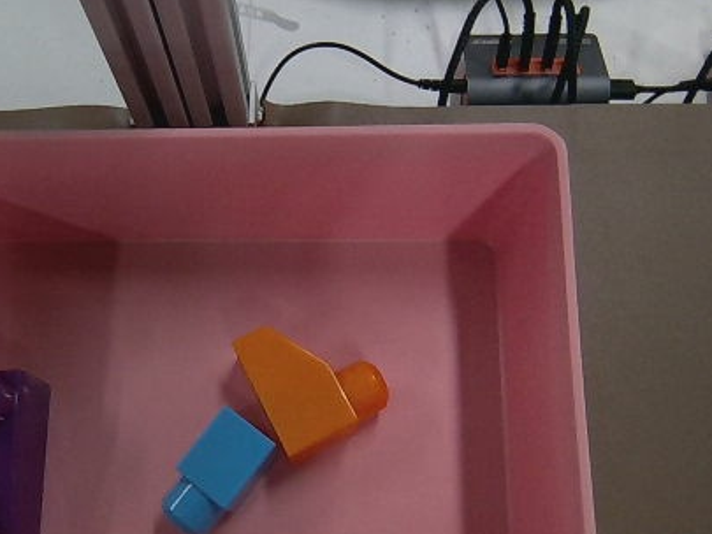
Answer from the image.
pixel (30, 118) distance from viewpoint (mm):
469
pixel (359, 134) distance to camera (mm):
354
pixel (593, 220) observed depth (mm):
451
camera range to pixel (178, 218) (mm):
420
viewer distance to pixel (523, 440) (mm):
379
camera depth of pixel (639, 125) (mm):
472
